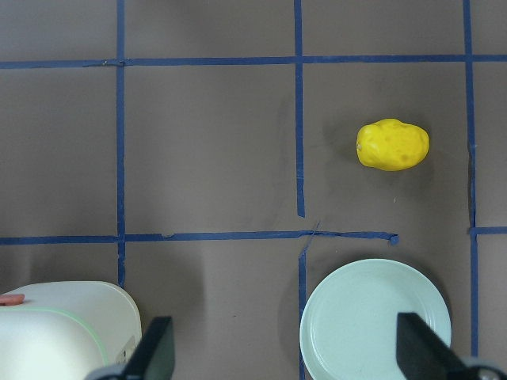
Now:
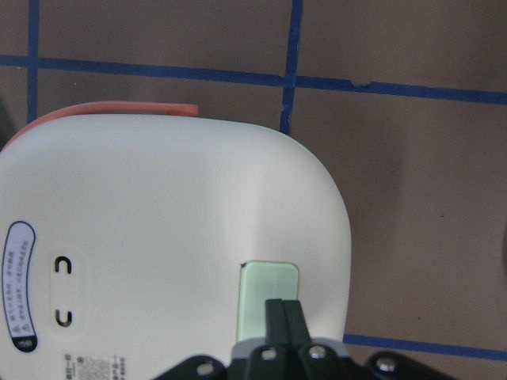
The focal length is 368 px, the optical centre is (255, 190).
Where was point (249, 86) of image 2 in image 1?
[94, 244]
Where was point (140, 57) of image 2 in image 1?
[19, 232]
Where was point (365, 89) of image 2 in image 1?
[171, 239]
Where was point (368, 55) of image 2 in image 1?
[170, 216]
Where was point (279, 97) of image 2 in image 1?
[115, 250]
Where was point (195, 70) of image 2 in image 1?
[57, 237]
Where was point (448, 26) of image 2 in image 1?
[217, 194]
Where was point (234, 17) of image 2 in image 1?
[80, 201]
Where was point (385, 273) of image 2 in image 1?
[203, 361]
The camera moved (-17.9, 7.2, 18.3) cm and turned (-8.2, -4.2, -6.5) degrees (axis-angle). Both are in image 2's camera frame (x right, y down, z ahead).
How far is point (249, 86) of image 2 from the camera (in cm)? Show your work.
Match in image 1: (94, 244)
Lens distortion: small
Without the rotation = (94, 244) rotated by (8.2, 4.2, 6.5) degrees = (124, 174)
Disparity in x = 124 − 249 = -125 px
Pixels from centre = 124 − 255 = -131 px
Depth = (focal length × move right − pixels from centre × move ahead) ÷ disparity = (368 × (-17.9) − (-131) × 18.3) ÷ (-125) = (-6587.2 − (-2397.3)) ÷ (-125) = -4189.9 ÷ (-125) = 33.5 cm
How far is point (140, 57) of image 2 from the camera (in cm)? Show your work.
Match in image 1: (19, 232)
Lens distortion: small
Without the rotation = (19, 232) rotated by (8.2, 4.2, 6.5) degrees = (55, 154)
Disparity in y = 154 − 57 = 97 px
Pixels from centre = 154 − 190 = -36 px
Depth = (focal length × move down − pixels from centre × move ahead) ÷ disparity = (368 × 7.2 − (-36) × 18.3) ÷ 97 = (2649.6 − (-658.8)) ÷ 97 = 3308.4 ÷ 97 = 34.1 cm
